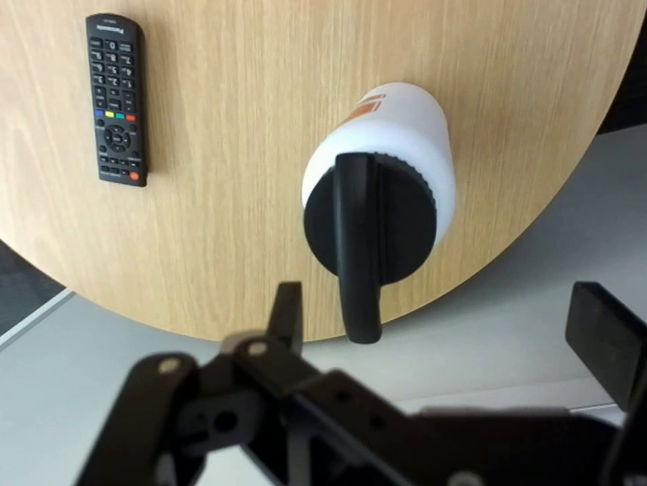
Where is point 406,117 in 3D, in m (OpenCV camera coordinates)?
(0.049, -0.074, 0.291)

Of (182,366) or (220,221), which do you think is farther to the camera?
(220,221)

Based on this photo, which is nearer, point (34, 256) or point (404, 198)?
point (404, 198)

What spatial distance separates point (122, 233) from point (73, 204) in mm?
62

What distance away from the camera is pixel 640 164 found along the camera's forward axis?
2.857 feet

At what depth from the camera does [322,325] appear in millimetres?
586

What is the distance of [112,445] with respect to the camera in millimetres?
86

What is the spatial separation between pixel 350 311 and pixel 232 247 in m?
0.35

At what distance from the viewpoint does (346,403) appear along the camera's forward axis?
0.09m

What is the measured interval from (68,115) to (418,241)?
44.3 cm

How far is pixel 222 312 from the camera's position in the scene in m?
0.60

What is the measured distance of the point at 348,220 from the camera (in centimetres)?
21.8

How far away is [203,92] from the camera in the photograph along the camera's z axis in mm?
490

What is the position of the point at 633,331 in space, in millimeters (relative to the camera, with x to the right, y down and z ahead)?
(79, 23, 124)

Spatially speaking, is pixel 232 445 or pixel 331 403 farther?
pixel 232 445

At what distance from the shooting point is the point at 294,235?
1.758ft

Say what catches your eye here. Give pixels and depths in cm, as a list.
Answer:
- lid (408, 223): 24.0 cm
- black remote (116, 101): 48.1 cm

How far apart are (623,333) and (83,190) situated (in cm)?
56.0
